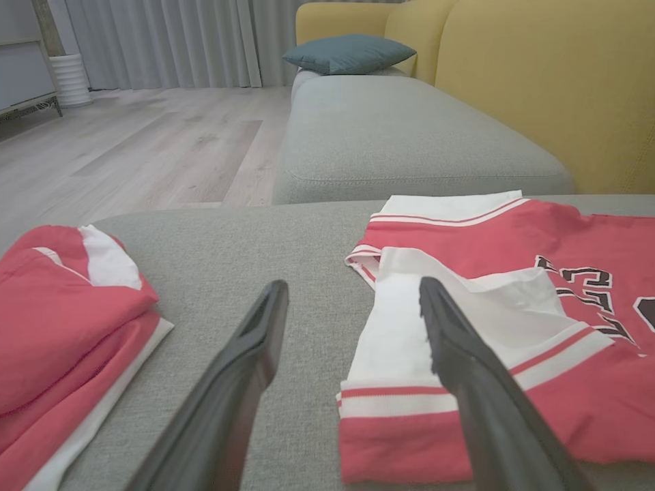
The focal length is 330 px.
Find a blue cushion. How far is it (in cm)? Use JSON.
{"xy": [349, 52], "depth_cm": 146.9}
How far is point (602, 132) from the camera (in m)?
0.590
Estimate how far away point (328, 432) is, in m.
0.170
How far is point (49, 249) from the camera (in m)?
0.251
